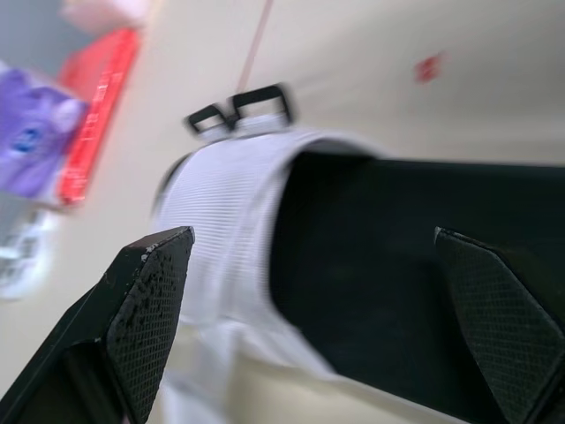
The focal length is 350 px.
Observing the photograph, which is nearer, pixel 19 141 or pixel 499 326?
pixel 499 326

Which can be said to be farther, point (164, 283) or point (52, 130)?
point (52, 130)

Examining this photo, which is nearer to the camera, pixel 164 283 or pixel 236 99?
pixel 164 283

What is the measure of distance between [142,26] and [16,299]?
40.2 cm

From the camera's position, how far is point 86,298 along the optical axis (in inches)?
2.50

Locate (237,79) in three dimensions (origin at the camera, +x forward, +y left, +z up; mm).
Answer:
(284, 38, 109)

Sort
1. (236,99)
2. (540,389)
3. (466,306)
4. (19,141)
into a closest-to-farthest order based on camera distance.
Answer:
(540,389) → (466,306) → (236,99) → (19,141)

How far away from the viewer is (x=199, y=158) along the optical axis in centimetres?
16.6

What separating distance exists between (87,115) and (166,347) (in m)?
0.44

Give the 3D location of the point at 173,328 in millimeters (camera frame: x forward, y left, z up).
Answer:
(85, 27, -29)

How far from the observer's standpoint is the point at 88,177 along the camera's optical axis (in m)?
0.41

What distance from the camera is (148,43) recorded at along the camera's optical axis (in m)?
0.43

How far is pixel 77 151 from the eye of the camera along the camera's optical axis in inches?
16.19

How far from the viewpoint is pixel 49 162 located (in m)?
0.41

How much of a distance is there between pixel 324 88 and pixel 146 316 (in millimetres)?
182

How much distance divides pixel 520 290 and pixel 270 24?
0.28 m

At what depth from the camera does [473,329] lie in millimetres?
82

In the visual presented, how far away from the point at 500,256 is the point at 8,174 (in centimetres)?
47.7

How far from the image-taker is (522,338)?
0.212ft

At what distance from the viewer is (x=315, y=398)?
0.14 metres

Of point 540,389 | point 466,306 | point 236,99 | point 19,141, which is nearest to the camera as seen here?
point 540,389

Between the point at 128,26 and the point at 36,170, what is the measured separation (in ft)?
0.72

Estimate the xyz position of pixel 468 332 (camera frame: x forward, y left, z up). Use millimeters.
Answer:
(85, -46, -30)
